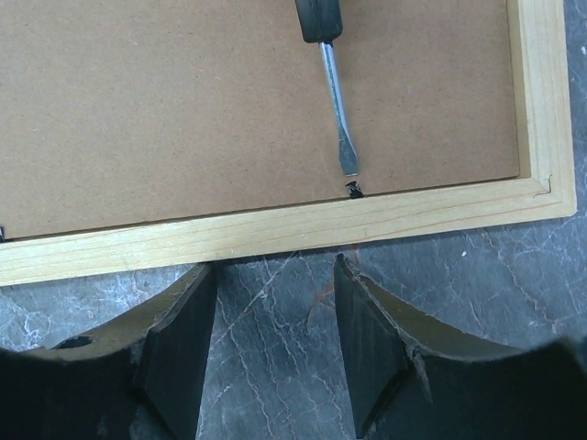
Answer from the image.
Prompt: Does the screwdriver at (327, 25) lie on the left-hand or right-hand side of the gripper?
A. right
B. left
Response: A.

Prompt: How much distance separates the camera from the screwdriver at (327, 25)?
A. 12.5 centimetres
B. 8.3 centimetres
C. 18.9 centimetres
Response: A.

